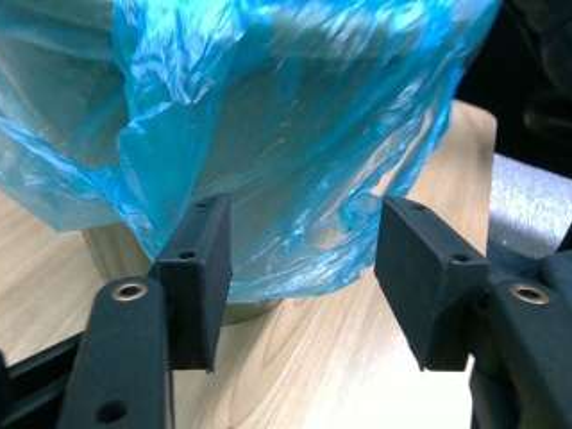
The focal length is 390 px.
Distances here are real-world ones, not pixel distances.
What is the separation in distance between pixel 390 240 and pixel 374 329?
0.184 metres

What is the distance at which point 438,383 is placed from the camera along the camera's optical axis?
0.251 m

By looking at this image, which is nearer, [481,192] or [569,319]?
[569,319]

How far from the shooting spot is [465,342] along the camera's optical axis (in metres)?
0.079

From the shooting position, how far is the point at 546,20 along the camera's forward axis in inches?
13.99

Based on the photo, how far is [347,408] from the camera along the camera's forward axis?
22.8 cm

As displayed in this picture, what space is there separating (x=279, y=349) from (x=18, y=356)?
15.2 cm

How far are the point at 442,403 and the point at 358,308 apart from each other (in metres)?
0.076

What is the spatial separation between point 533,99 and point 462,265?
43.2 cm

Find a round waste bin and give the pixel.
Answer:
(109, 249)

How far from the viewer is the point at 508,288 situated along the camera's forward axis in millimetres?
73

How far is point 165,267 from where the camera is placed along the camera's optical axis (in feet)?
0.243

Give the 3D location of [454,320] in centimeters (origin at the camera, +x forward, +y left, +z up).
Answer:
(7.9, -3.4, -2.1)

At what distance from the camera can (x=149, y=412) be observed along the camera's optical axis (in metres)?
0.047

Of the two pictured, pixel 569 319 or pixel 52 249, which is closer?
pixel 569 319

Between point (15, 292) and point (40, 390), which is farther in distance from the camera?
point (15, 292)

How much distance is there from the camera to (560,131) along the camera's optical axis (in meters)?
0.397

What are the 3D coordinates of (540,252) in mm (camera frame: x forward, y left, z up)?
(1277, -820, -124)
